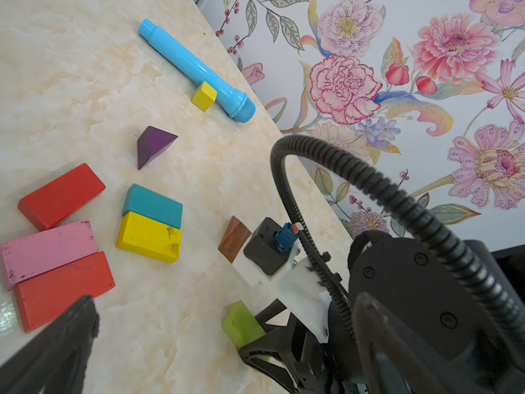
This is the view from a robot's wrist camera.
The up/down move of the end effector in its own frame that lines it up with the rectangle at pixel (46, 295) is 7 cm down.
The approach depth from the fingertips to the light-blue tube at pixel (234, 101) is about 40 cm.
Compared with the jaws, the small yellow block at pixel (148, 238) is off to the left.
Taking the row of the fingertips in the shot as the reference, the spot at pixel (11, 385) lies below it.
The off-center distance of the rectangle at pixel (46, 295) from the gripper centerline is 13 cm left.
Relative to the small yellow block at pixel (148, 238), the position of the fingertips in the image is lower.
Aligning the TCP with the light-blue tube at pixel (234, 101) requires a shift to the right.
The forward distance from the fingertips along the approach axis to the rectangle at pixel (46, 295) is 6 cm.
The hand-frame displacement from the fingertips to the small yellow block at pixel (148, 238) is 8 cm left, 9 cm down and 13 cm forward.
